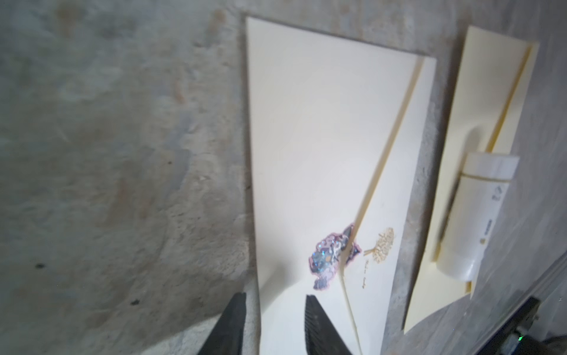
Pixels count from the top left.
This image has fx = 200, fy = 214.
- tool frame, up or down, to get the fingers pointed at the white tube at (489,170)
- Move up.
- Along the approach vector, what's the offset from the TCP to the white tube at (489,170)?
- 6.1 cm ahead.
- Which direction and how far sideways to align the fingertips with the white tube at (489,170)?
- It's 14.7 cm right.
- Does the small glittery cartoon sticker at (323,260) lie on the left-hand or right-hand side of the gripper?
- Right!
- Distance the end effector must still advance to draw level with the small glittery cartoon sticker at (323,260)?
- 2.4 cm in the pointing direction.
